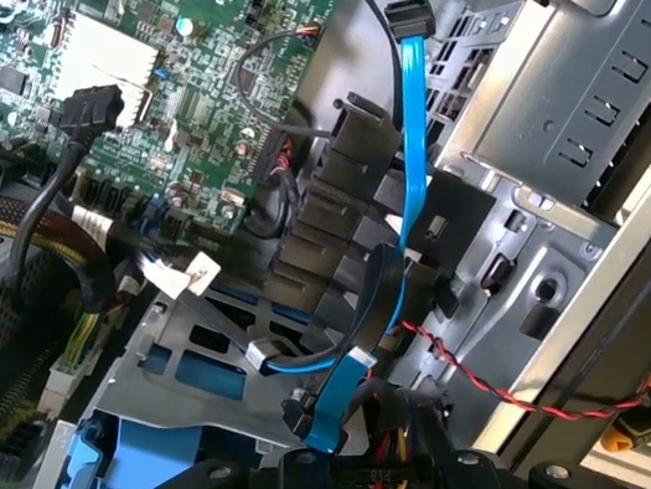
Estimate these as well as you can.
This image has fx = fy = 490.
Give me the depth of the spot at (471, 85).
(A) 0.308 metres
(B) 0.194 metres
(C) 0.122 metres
(B) 0.194 metres
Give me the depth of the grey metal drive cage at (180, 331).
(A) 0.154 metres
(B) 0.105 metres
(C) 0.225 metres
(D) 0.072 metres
(C) 0.225 metres
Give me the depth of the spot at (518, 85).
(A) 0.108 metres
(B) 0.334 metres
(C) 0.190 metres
(C) 0.190 metres
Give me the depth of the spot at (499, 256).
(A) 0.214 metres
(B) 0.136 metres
(A) 0.214 metres
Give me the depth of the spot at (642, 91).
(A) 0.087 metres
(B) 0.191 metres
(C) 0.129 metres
(B) 0.191 metres
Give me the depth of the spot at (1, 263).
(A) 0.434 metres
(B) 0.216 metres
(B) 0.216 metres
